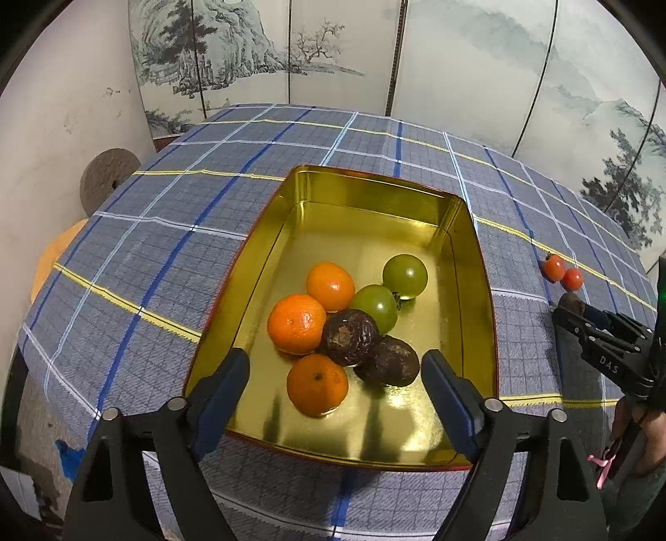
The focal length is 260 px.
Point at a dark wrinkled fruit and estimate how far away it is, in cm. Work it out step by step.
Location: (350, 335)
Edge pixels: (331, 359), (365, 313)
Span in the image = √((365 − 331)² + (359 − 313)²) = 57 px
True span ≈ 3.4 cm
Depth = focal length × true span / span in the image = 260 × 3.4 / 57 = 15.5 cm
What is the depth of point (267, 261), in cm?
22.1
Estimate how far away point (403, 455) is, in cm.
13.6
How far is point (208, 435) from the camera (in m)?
0.064
